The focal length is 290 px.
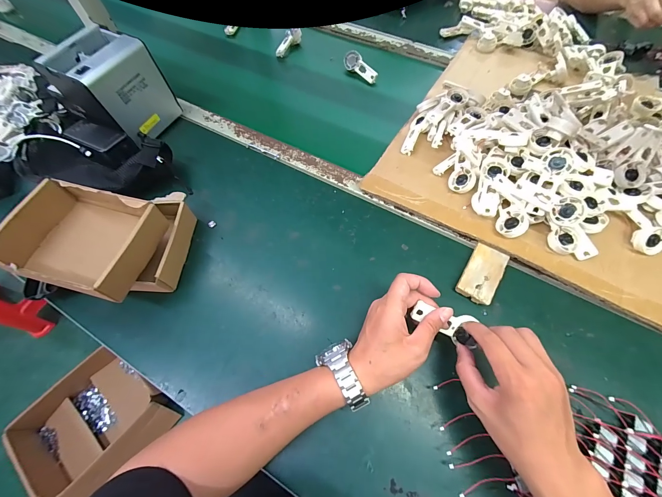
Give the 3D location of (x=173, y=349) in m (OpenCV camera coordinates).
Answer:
(-0.215, 0.139, 0.396)

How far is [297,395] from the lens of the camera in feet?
1.032

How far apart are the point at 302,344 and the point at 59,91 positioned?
634 millimetres

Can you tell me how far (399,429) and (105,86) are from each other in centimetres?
67.5

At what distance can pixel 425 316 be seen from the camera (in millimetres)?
339

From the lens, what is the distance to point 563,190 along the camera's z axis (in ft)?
1.336

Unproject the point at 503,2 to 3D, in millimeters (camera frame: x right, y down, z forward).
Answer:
(449, -640, 750)

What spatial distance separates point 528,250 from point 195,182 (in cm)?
56.7

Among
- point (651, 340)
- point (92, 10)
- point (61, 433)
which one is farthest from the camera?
point (61, 433)

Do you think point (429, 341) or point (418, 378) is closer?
point (429, 341)

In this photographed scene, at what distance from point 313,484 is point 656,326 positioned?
484 millimetres

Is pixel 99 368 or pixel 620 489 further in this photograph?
pixel 99 368

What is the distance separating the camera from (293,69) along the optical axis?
2.339ft

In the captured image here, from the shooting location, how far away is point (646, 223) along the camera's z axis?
0.430 meters

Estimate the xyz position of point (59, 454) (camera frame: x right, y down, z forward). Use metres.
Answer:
(-0.834, 0.631, 0.885)

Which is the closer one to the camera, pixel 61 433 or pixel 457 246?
pixel 457 246

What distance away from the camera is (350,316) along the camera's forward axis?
1.366ft

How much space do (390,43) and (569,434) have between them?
824mm

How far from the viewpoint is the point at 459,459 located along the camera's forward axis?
13.27 inches

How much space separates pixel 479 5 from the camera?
0.759 meters

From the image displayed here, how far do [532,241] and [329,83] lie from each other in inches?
21.72

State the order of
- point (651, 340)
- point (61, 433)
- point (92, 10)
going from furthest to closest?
point (61, 433) > point (92, 10) > point (651, 340)

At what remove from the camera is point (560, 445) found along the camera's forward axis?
0.252 meters
